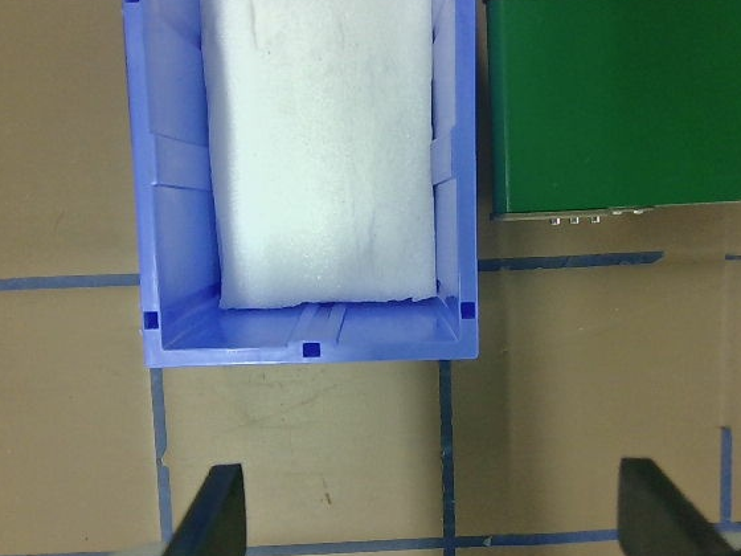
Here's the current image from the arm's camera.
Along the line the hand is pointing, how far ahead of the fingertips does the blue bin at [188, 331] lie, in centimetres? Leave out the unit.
24.6
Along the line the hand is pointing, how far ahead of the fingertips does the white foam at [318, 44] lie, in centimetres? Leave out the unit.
32.1
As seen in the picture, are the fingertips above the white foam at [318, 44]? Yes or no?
no
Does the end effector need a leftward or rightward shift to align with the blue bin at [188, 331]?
left
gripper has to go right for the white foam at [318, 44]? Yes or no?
no
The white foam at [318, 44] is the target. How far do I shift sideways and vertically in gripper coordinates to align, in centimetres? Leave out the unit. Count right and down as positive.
[-6.1, -18.2]
